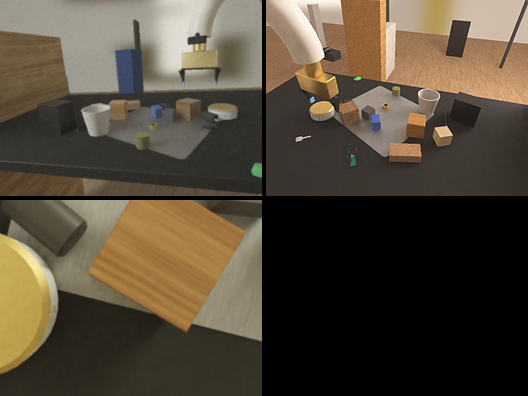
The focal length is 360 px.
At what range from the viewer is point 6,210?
20.6 cm

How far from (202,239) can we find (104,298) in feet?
0.271

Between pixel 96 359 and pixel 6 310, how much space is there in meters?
0.070

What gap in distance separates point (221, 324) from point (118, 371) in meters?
0.074

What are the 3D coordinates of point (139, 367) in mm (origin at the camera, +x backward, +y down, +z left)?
(-240, 46, -5)

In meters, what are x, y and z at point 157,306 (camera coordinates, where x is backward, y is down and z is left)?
(-0.179, 0.004, -0.013)

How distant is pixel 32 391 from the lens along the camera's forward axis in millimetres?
237

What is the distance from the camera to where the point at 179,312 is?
0.590 feet

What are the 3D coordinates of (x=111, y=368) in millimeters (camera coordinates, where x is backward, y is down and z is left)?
(-239, 47, 13)

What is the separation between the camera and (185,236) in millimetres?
178

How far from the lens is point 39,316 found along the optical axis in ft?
0.654

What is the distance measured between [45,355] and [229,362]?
0.400ft

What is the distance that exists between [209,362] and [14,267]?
0.455 ft

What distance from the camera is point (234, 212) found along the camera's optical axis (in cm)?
22.8

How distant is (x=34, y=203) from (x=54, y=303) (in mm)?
61

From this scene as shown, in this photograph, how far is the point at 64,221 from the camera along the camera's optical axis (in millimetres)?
204

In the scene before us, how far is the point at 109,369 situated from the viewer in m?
0.239

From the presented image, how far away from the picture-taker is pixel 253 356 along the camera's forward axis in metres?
0.243
